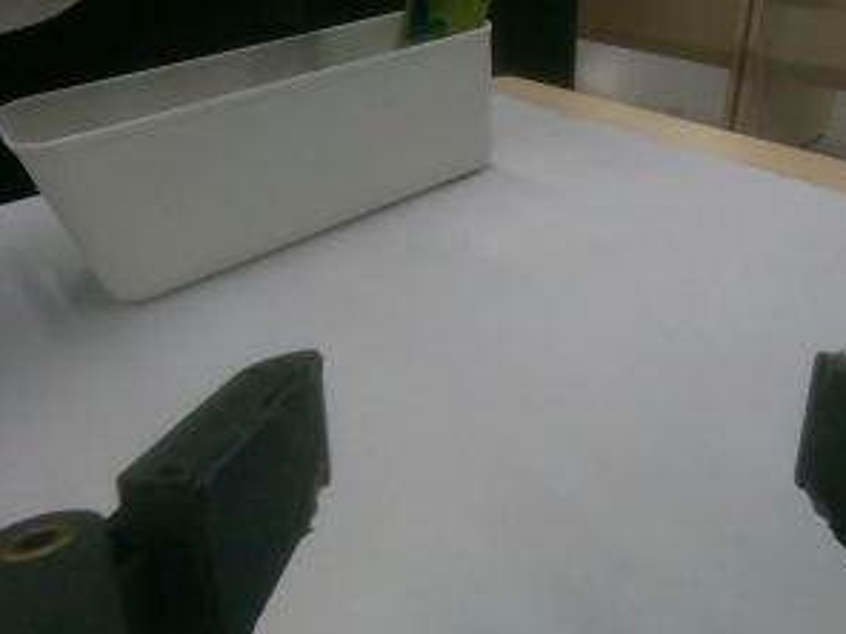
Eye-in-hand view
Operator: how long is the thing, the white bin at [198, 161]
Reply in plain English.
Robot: In the real world, the longest dimension of the white bin at [198, 161] is about 25.6 centimeters.
